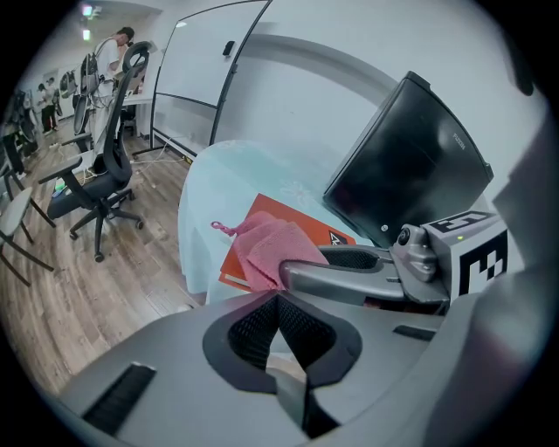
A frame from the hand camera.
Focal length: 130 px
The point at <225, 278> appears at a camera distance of 15 cm.
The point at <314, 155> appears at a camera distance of 88 cm.
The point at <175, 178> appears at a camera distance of 119 cm.
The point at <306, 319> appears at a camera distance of 7 cm.
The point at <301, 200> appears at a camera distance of 39 cm.
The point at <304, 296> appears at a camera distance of 9 cm.
